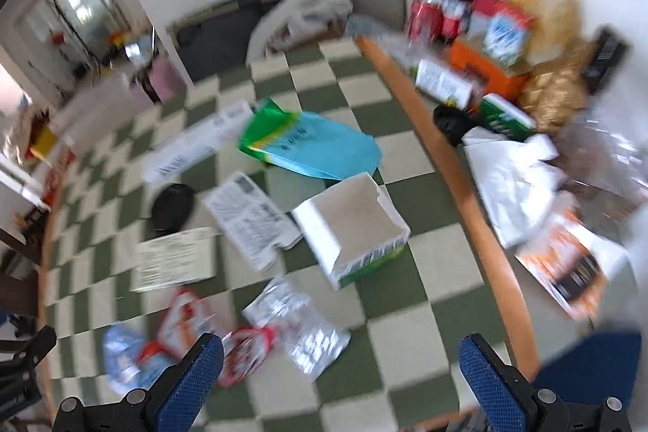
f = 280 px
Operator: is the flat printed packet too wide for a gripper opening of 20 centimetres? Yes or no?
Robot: No.
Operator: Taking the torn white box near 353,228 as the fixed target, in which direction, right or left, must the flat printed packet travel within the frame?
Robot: Right.
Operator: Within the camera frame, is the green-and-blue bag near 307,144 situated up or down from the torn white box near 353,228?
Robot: Up.
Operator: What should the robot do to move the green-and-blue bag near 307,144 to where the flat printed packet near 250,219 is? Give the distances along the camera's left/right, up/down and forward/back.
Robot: Left by 7 centimetres; down by 9 centimetres; forward by 1 centimetre.
